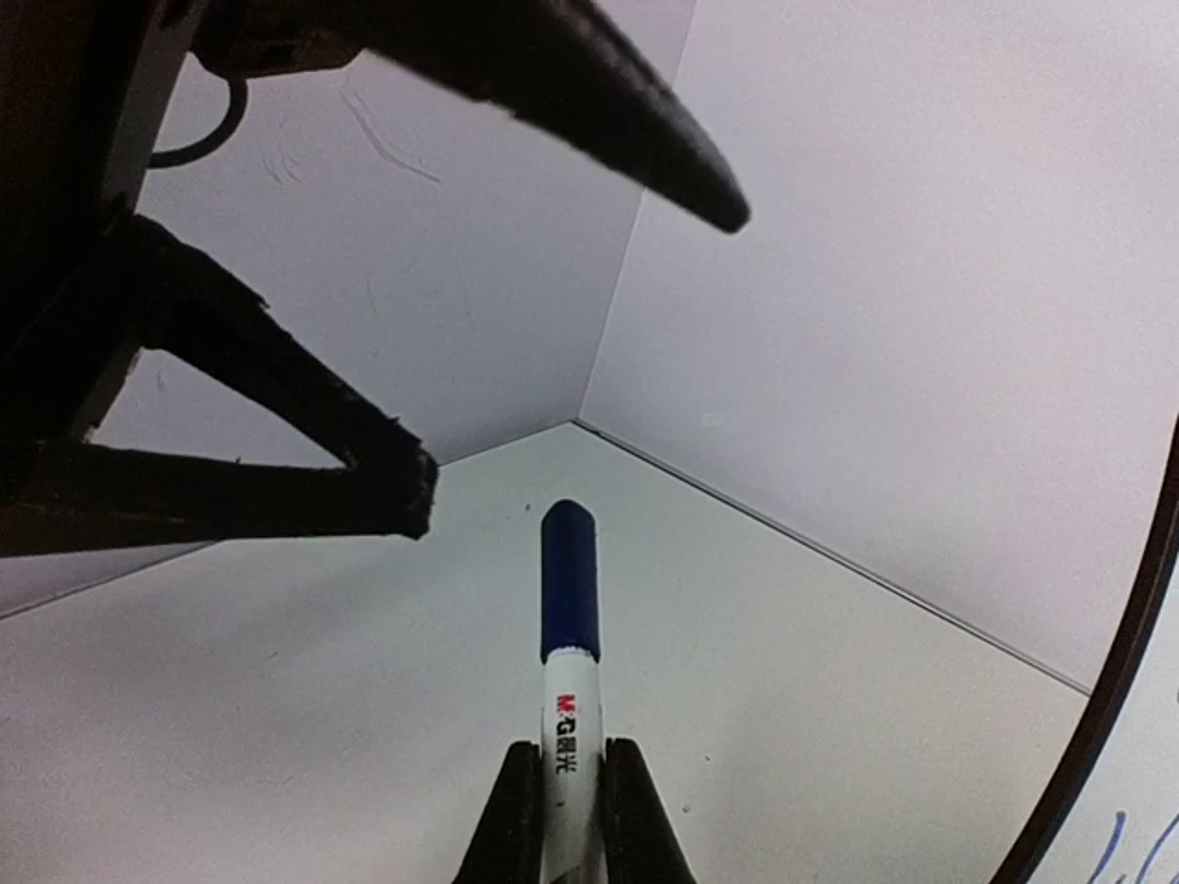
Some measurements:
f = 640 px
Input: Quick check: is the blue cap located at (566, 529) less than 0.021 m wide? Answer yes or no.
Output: yes
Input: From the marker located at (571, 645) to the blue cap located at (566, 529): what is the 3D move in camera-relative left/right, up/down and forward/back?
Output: left by 0.001 m, then up by 0.017 m, then forward by 0.025 m
